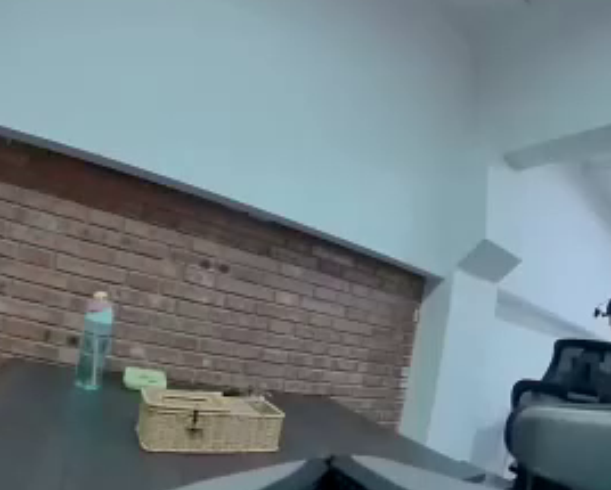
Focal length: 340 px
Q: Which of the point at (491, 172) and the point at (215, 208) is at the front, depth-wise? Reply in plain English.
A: the point at (215, 208)
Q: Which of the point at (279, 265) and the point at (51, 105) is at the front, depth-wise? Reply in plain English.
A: the point at (51, 105)
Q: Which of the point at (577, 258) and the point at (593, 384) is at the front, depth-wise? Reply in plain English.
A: the point at (593, 384)
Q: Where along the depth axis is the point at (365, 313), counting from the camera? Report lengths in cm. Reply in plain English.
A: About 159 cm.
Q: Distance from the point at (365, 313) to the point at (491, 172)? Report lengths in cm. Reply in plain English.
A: Straight line: 99 cm.
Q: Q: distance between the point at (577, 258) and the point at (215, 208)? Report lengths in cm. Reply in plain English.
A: About 323 cm apart.
